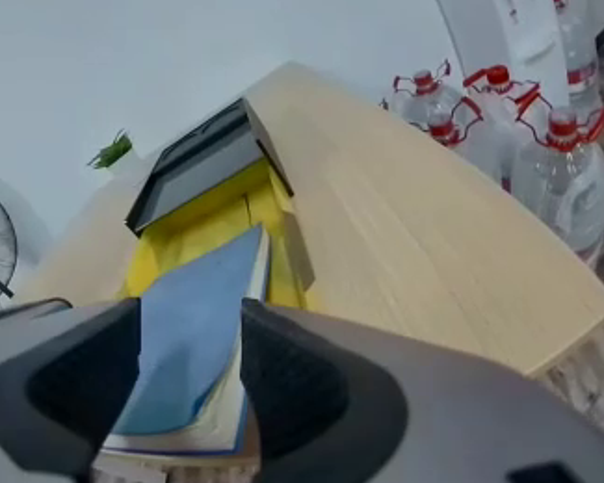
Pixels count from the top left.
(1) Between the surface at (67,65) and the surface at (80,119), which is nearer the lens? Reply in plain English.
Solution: It's the surface at (67,65).
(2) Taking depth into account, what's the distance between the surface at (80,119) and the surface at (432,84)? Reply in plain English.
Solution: 50.8in or so.
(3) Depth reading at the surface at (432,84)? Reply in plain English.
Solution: Its depth is about 33.3in.
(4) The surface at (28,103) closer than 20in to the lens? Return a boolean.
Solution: false
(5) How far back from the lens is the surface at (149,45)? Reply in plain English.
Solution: It's roughly 27.0in from the lens.
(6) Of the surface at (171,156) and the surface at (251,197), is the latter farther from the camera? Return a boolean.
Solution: false
